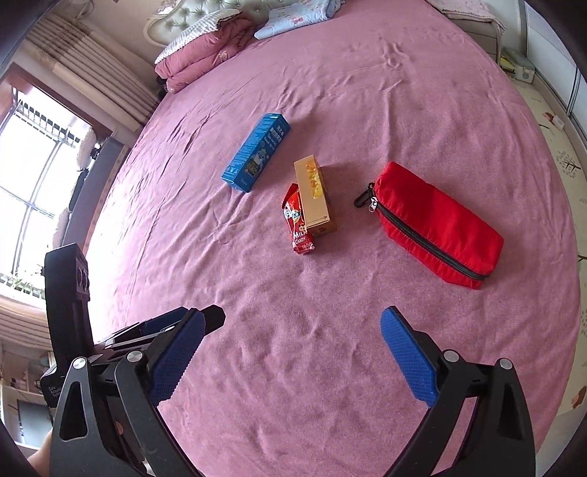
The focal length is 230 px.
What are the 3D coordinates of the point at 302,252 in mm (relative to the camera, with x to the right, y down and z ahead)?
(15, 8, 319)

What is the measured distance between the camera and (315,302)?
30.2 cm

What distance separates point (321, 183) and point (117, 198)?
1.176 metres

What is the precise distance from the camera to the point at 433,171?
0.899 feet

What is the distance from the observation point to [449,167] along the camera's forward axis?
263 mm

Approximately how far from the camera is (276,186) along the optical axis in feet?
1.317

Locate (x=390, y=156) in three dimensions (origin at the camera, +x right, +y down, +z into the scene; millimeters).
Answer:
(154, -141, 309)

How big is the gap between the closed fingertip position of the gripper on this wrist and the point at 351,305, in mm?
170

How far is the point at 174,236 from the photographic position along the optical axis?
0.502m

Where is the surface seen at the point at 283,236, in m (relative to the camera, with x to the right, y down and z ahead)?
(-0.013, -0.016, 0.361)

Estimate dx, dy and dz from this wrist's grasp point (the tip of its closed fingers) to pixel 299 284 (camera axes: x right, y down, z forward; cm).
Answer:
(1.0, 1.7, 19.1)

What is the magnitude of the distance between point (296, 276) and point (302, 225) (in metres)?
0.075

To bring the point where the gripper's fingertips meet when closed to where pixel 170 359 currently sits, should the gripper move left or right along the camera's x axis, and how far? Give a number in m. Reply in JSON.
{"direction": "left", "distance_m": 0.051}

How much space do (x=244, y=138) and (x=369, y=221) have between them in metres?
0.381

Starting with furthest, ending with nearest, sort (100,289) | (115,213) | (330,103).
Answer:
1. (115,213)
2. (100,289)
3. (330,103)

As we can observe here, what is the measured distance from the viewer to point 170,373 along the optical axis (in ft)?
0.235

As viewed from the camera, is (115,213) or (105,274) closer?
(105,274)

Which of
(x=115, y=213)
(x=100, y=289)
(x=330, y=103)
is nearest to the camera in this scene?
(x=330, y=103)

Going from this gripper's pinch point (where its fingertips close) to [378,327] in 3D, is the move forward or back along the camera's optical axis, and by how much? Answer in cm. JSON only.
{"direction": "forward", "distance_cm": 12.1}

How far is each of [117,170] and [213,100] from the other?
1401 millimetres

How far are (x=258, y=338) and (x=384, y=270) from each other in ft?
0.675

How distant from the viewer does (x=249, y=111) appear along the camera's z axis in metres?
0.549

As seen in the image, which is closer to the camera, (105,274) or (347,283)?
(347,283)

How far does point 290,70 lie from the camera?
552 mm

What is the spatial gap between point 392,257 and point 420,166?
15.2 centimetres

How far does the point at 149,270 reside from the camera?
515mm

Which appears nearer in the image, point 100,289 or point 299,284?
point 299,284
